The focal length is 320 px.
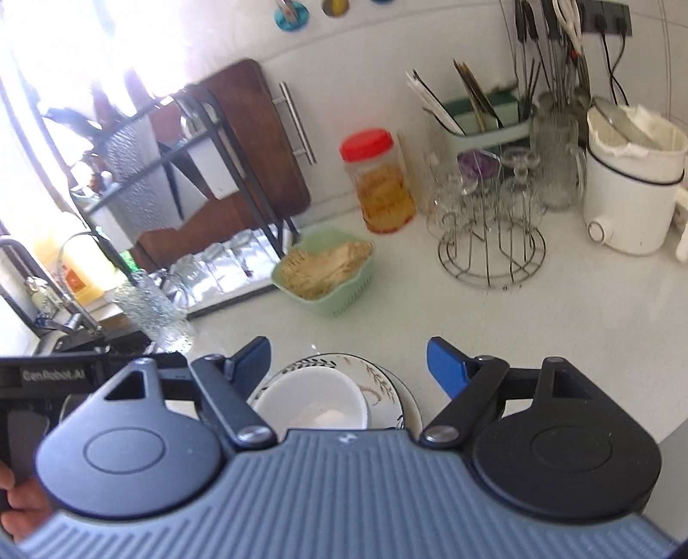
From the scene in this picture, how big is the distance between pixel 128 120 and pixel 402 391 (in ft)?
1.630

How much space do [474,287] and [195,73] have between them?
1.921ft

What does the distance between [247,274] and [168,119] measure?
0.313 m

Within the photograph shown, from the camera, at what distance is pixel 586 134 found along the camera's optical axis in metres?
0.371

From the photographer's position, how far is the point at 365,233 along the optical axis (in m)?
0.597

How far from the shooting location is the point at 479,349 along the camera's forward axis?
1.140 ft

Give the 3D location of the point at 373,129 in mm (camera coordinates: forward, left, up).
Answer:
(534, -45, 239)

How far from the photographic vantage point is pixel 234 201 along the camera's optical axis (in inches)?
21.46

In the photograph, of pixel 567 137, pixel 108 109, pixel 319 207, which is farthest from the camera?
pixel 319 207

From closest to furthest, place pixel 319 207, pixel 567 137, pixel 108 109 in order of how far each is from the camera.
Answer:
pixel 108 109 < pixel 567 137 < pixel 319 207

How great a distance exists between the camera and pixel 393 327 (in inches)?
16.36

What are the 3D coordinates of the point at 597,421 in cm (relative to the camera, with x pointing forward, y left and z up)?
(4.8, -5.5, -3.5)

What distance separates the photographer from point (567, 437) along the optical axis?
46mm

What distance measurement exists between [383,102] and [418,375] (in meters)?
0.454

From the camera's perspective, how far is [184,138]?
0.385 meters

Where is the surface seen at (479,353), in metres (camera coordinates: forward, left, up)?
(0.344, -0.154, -0.106)

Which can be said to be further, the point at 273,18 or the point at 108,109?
the point at 273,18

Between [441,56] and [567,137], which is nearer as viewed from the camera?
[567,137]

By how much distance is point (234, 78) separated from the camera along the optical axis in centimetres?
44.6

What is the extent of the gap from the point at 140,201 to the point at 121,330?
1.435 ft

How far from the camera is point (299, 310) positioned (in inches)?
19.67

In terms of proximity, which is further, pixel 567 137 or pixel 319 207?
pixel 319 207

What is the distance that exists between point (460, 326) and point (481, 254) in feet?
0.444
